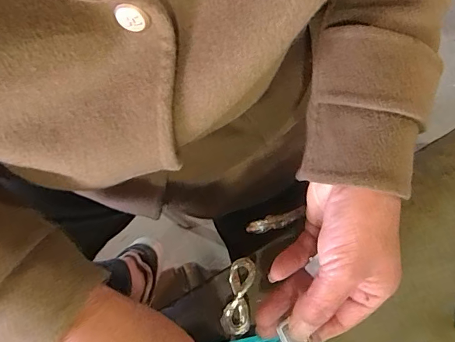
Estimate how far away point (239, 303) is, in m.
0.29
